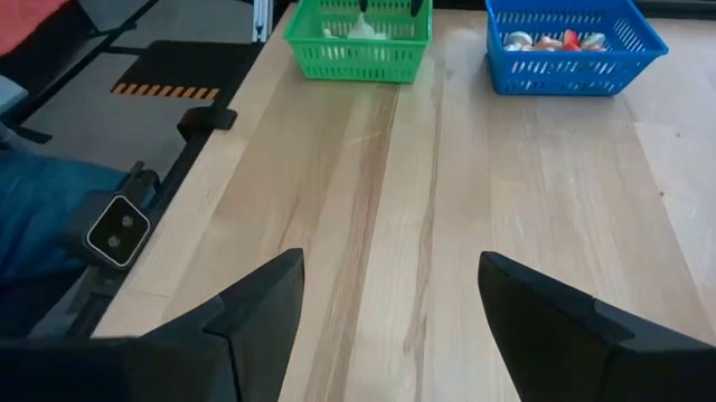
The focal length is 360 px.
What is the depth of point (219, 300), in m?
0.072
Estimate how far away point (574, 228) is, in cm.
28.9
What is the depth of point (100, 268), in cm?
27.5
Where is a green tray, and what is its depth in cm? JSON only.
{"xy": [344, 59], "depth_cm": 38.7}
